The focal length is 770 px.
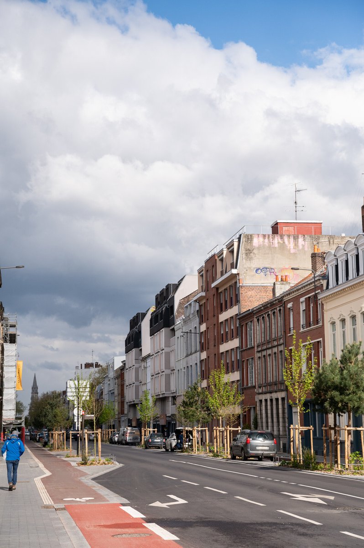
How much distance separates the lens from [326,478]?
94.1 feet

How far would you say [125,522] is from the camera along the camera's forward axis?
15.6m

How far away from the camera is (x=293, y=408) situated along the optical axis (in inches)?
2156

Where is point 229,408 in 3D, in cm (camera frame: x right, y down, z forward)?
(361, 1030, 5878)

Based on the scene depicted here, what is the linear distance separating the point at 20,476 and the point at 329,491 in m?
13.9

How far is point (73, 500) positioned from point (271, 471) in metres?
15.0

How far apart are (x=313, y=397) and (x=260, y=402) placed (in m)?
29.4

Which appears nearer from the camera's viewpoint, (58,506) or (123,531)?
(123,531)

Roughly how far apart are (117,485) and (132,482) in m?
1.30

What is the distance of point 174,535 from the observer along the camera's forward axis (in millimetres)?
13633

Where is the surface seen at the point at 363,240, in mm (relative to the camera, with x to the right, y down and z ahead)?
(9744, -1773, 41250)

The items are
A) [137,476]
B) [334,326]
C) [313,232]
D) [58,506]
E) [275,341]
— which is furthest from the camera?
[313,232]

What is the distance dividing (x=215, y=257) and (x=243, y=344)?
40.1 ft

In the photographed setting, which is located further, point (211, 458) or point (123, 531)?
point (211, 458)

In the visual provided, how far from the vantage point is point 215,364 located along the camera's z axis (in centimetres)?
7712

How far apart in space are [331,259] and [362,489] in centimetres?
2465

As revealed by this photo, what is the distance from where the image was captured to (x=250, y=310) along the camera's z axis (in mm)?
64688

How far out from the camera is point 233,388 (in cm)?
6544

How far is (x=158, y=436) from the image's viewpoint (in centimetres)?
7612

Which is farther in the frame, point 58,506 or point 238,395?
point 238,395

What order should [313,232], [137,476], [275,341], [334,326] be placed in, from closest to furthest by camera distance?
[137,476]
[334,326]
[275,341]
[313,232]

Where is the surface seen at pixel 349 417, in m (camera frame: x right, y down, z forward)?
(8.30, 7.08, 38.09)

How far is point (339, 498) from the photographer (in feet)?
67.1
